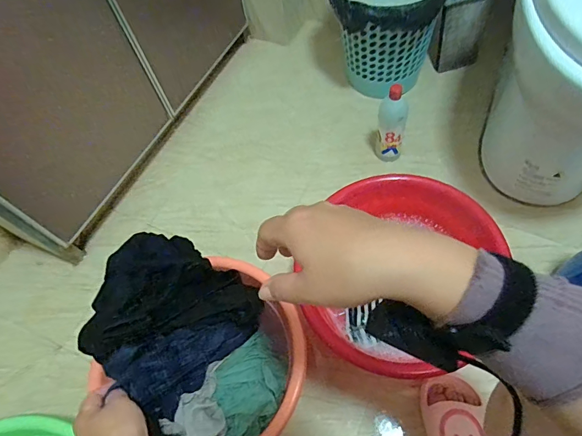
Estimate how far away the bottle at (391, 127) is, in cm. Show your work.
Endpoints: (396, 83), (387, 161)
Physical size ≈ 17.0 cm
Apparent size = √((396 − 387)² + (161 − 83)²) = 79 px
Focal length ≈ 390 px
Depth = focal length × physical size / apparent size = 390 × 17.0 / 79 = 83.9 cm
